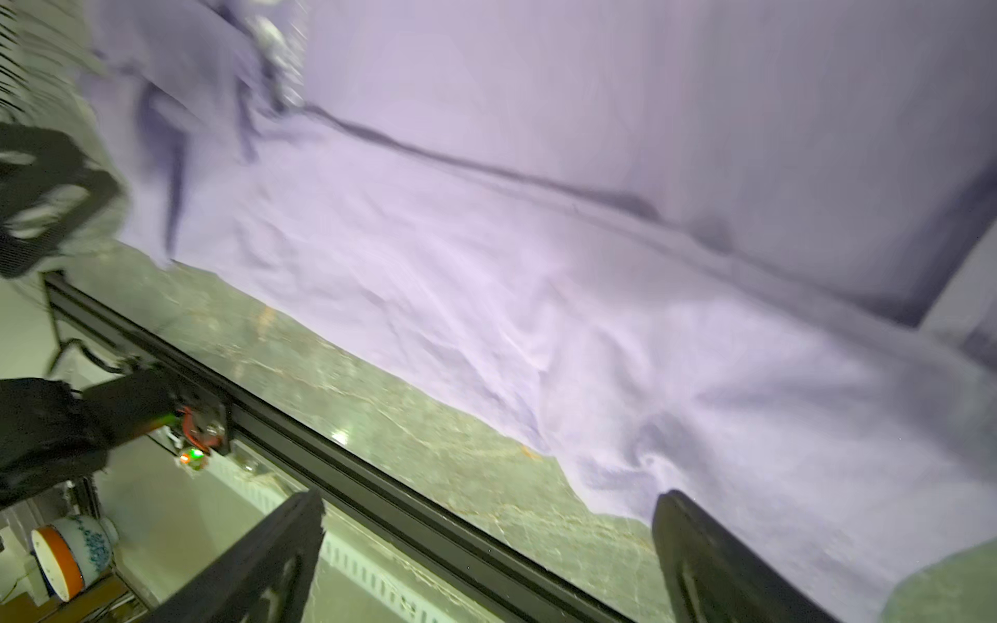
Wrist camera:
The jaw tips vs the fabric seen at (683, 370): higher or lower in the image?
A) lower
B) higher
A) lower
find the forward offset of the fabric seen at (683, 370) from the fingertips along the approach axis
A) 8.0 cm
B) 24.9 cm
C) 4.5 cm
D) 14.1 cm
A) 8.0 cm
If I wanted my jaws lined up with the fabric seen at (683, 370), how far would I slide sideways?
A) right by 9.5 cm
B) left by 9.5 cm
A) right by 9.5 cm
